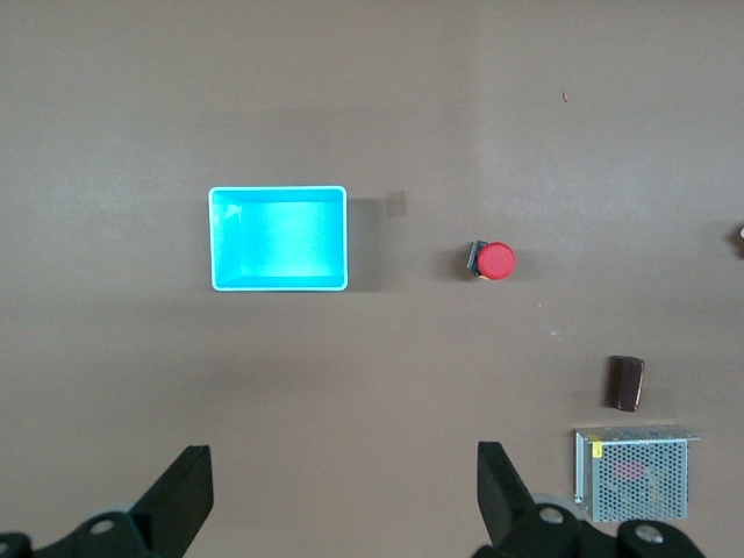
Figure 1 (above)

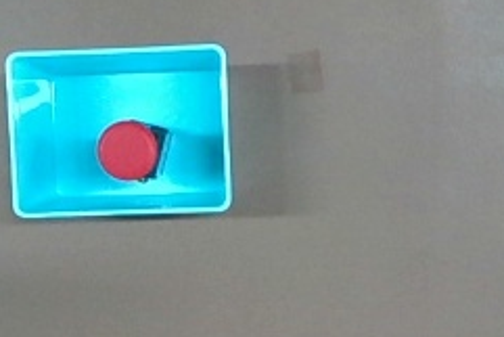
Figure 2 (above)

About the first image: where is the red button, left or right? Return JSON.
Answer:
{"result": "right"}
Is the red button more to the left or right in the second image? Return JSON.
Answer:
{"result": "left"}
